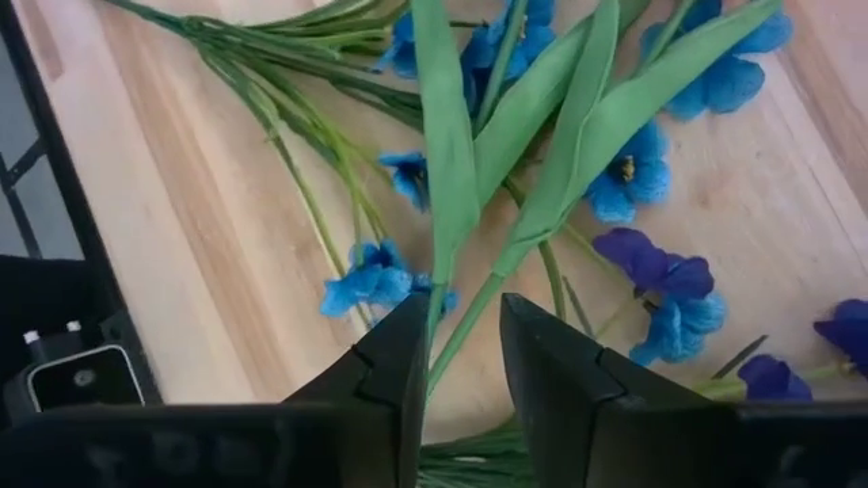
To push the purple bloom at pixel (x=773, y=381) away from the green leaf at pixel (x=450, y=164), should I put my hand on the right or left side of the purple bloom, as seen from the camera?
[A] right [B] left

[B]

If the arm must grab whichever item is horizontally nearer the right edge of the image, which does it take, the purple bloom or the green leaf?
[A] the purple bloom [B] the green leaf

[A]

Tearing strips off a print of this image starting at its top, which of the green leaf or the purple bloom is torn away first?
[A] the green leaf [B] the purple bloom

[A]

